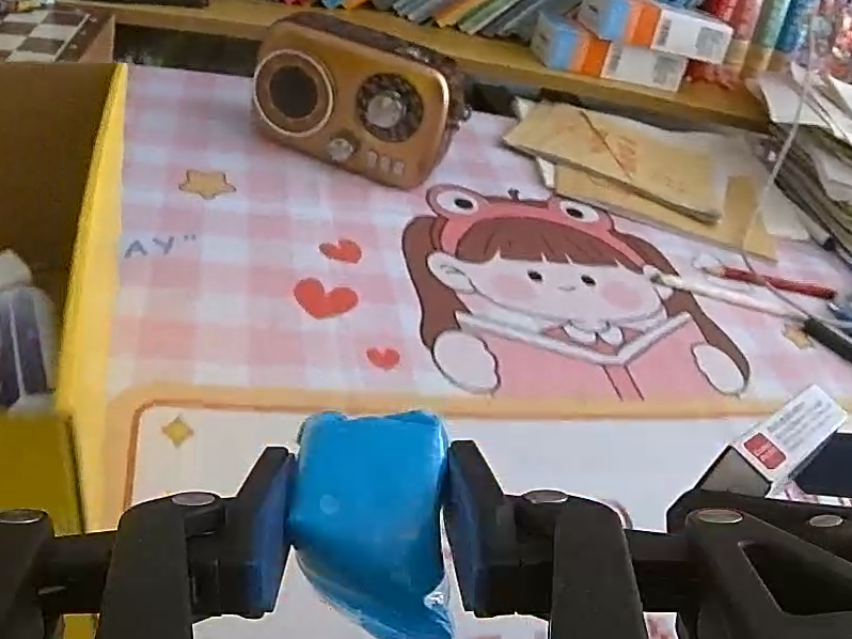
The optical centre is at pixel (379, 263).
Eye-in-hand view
What is the position of the brown retro radio in centimetres, measured from the camera along the axes x right, y forward, z up?
=> (-1.2, 51.3, 10.0)
Tell me the coordinates of the crumpled blue plastic-wrapped packet in the camera's frame of reference, where the axes are x right, y forward, z up, in centimetres.
=> (-0.1, 12.7, -4.2)
